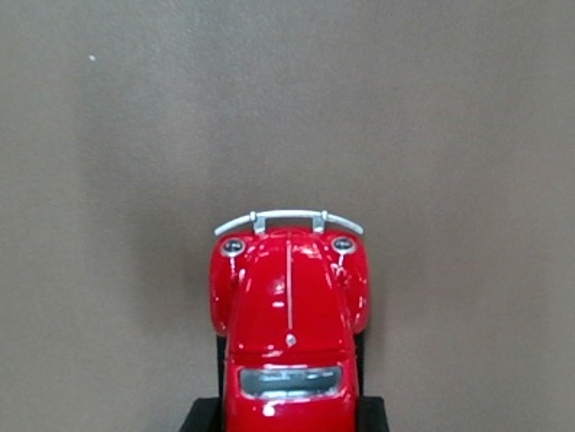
The point at (x=145, y=409) — depth?
[1] 0.076 meters
[2] 0.179 meters
[3] 0.117 meters
Answer: [2] 0.179 meters
The point at (x=197, y=422) — depth?
[1] 0.148 meters
[2] 0.092 meters
[3] 0.237 meters
Answer: [1] 0.148 meters
The point at (x=216, y=297) — depth?
[1] 0.158 meters
[2] 0.717 meters
[3] 0.336 meters
[4] 1.528 meters
Answer: [1] 0.158 meters
The point at (x=160, y=38) — depth?
[1] 0.297 meters
[2] 0.170 meters
[3] 0.097 meters
[4] 0.519 meters
Answer: [2] 0.170 meters
The point at (x=480, y=173) — depth?
[1] 0.328 meters
[2] 0.174 meters
Answer: [2] 0.174 meters
The point at (x=338, y=148) — depth?
[1] 0.368 meters
[2] 0.173 meters
Answer: [2] 0.173 meters
